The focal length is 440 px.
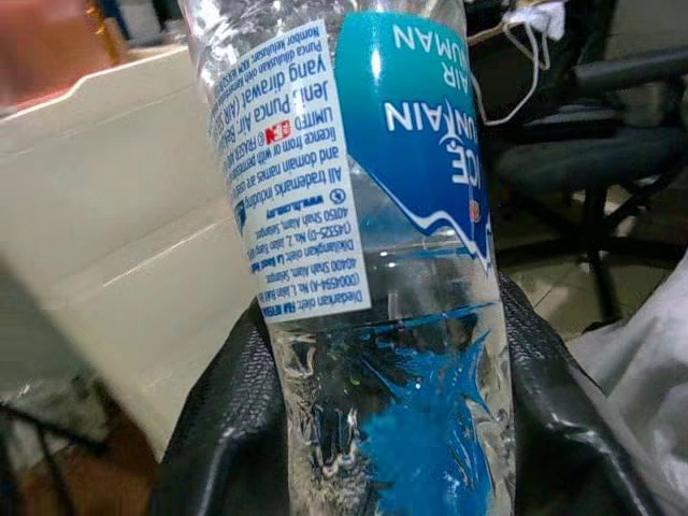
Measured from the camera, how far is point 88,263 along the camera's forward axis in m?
0.486

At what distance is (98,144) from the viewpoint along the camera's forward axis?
456 mm

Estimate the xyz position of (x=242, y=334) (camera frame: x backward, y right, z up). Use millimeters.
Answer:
(-69, -16, -12)

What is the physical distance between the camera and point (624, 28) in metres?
0.893

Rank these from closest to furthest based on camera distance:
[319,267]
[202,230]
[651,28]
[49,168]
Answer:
[319,267] < [49,168] < [202,230] < [651,28]

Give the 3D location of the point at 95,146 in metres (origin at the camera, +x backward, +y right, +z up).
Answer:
(-0.455, -0.262, 0.116)

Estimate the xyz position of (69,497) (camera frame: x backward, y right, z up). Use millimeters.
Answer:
(-895, -570, -497)

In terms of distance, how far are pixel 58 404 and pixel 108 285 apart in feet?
2.051

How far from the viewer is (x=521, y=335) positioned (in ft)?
0.218

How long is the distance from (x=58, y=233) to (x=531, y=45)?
82.7 cm

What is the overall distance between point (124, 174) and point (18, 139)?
0.097 meters

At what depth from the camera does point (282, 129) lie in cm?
6.2

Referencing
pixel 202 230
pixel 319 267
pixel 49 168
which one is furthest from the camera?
pixel 202 230

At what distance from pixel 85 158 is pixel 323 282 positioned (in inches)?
19.15

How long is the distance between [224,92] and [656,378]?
1.745ft

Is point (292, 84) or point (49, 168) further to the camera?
point (49, 168)

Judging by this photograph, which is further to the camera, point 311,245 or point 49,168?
point 49,168

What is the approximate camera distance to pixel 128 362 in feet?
1.832

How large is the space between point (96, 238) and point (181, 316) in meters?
0.154

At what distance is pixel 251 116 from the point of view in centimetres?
6.4

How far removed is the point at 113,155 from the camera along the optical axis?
46.8 cm

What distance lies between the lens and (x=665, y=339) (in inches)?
18.10

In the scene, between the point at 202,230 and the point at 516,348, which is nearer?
the point at 516,348
